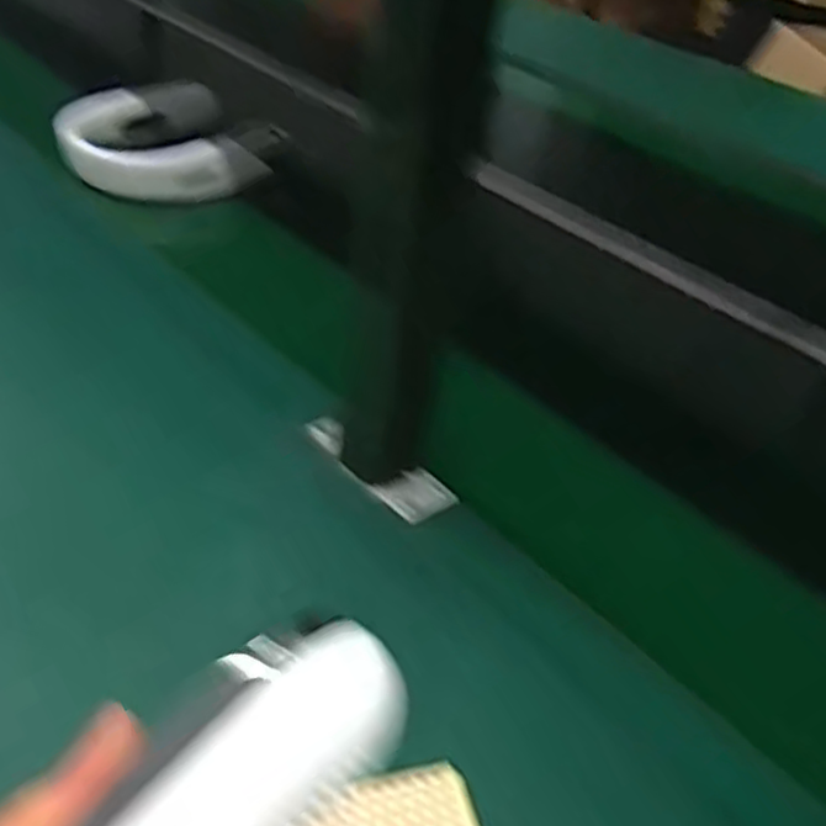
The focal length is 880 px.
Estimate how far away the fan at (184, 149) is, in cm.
94.1
